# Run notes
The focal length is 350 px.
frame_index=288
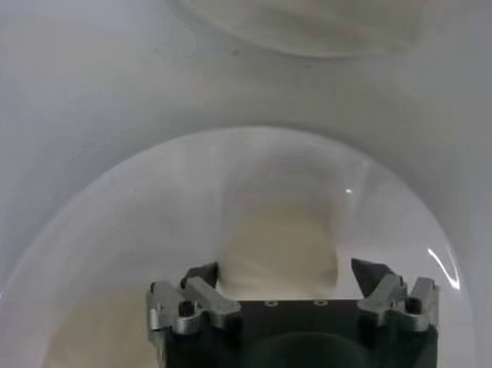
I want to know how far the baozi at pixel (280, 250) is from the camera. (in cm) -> 25.1
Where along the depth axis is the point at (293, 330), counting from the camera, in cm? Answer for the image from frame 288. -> 14.2
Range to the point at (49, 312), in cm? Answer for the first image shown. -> 20.7
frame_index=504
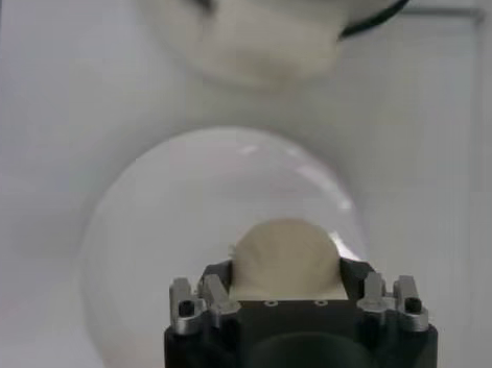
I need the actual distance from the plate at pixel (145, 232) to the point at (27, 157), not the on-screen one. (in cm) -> 13.8
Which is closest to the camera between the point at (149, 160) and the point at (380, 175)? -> point at (149, 160)
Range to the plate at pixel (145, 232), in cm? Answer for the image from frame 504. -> 37.5
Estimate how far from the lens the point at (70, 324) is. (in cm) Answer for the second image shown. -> 36.2
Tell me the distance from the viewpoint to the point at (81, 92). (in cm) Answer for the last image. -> 37.6
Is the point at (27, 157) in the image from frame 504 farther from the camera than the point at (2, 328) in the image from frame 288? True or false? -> true
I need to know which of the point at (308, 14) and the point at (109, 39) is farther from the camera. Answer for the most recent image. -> point at (109, 39)
